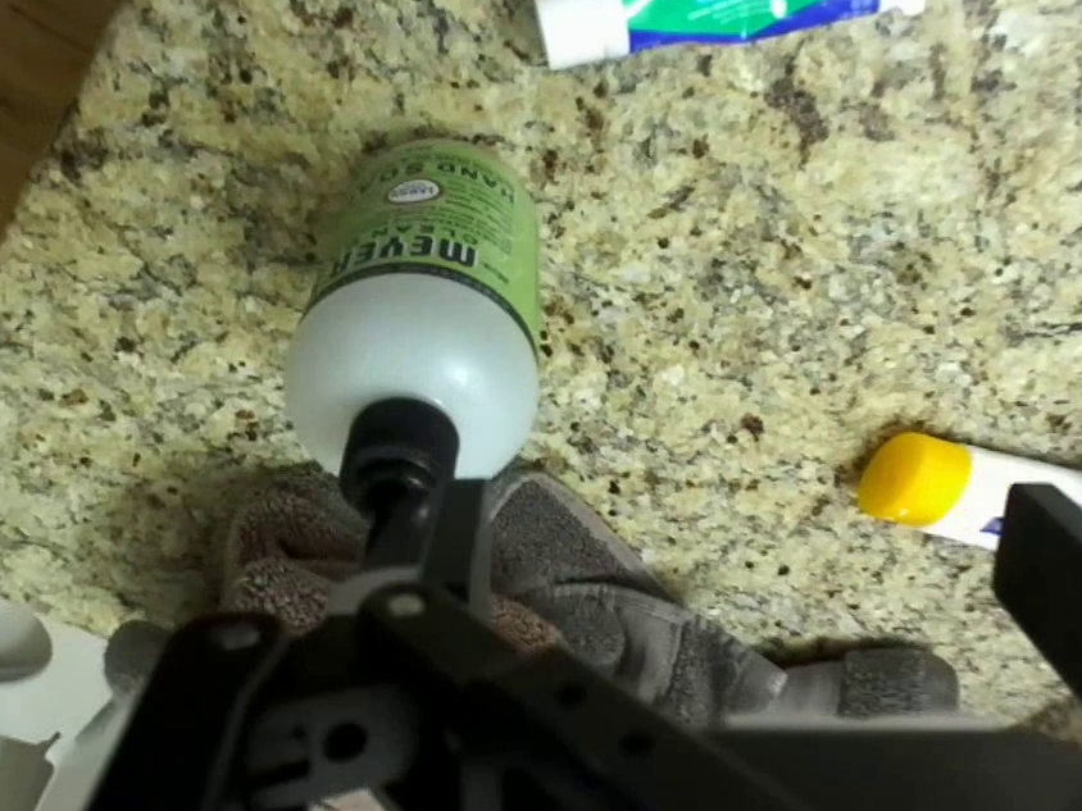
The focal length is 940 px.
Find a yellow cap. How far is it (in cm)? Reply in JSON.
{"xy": [913, 481], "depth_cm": 38.2}
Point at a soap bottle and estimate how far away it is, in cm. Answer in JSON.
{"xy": [417, 329], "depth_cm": 23.3}
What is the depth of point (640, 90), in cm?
31.4
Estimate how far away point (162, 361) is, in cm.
37.6
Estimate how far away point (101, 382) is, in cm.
38.2
